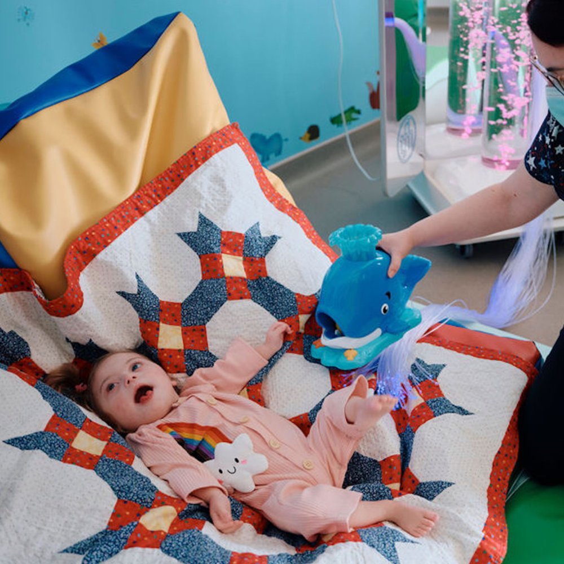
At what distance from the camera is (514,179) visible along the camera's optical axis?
123cm

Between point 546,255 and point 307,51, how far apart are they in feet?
4.23

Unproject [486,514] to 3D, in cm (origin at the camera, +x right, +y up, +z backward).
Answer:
(33, -37, -105)

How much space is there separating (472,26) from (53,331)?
5.24 ft

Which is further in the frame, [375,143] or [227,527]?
[375,143]

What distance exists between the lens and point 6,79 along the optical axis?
1703 millimetres

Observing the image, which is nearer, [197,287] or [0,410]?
[0,410]

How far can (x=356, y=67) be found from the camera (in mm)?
2930

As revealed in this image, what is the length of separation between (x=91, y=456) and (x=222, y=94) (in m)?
1.61

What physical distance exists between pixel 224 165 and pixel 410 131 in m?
0.92

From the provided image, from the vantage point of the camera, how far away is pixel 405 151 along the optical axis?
7.05 ft

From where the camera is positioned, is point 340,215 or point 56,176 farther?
point 340,215

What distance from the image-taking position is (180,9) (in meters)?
2.12

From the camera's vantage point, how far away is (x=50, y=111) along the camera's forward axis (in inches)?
51.6

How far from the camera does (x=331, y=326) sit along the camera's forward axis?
1.33 m

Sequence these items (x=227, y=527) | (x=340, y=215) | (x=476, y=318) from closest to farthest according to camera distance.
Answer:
(x=227, y=527)
(x=476, y=318)
(x=340, y=215)

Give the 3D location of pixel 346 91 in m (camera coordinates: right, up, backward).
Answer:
(0.28, 0.85, -2.94)

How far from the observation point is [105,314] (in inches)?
51.3

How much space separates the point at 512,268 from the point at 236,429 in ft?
3.59

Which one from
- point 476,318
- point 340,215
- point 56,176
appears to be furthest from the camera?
point 340,215

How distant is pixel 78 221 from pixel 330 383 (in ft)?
1.92

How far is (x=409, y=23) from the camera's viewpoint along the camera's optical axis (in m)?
1.87

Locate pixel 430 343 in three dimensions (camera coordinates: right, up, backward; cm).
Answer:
(31, -13, -137)
